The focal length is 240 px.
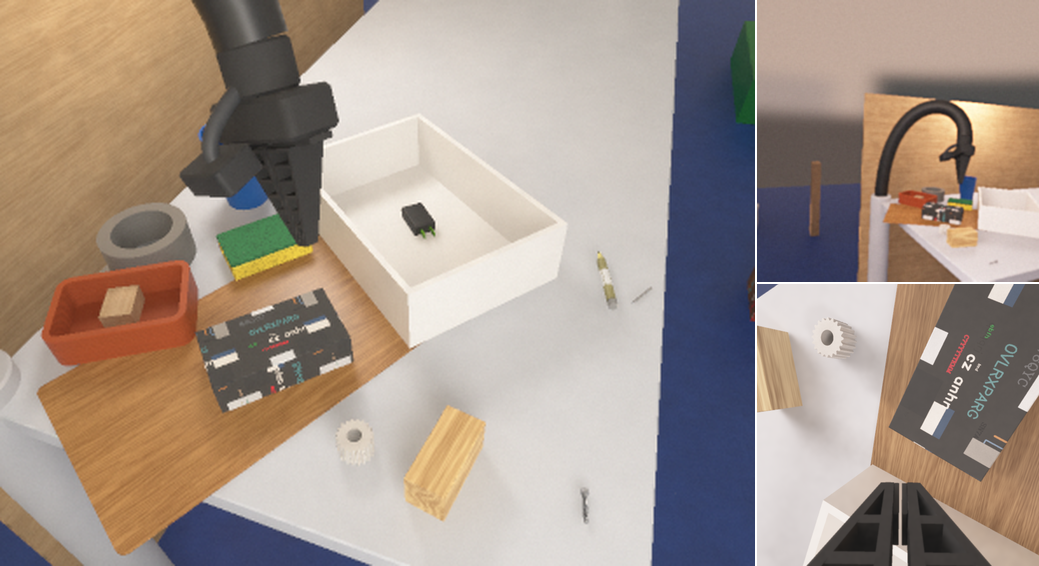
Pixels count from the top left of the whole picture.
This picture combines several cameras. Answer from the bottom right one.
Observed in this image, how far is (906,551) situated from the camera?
162mm

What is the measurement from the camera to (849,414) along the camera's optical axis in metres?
0.254

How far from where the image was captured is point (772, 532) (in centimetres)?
33.2

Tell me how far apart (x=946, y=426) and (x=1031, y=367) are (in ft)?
0.214

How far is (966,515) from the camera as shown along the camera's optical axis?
0.226 meters

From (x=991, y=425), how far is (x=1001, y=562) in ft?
0.350

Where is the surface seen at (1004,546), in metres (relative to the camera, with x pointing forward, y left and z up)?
(0.204, -0.089, -0.102)

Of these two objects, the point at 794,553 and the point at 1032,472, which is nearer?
the point at 1032,472

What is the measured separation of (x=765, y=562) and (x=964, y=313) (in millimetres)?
406

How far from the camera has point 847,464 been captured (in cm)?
26.7

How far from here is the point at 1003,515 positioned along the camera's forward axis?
214 millimetres

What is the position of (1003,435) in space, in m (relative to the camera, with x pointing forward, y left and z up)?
(0.164, -0.070, -0.007)

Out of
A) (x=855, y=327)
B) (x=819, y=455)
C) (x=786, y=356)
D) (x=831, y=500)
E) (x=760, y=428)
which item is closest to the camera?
(x=831, y=500)

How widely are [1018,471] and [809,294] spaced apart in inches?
10.16

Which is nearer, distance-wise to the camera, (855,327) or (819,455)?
(855,327)

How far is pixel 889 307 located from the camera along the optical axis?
0.219 meters

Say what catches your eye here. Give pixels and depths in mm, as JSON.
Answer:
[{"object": "gear", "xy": [840, 340], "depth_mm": 216}, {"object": "box", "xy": [975, 375], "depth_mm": 163}, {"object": "block", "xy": [775, 372], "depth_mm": 243}]

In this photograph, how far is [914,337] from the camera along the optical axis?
0.214 meters
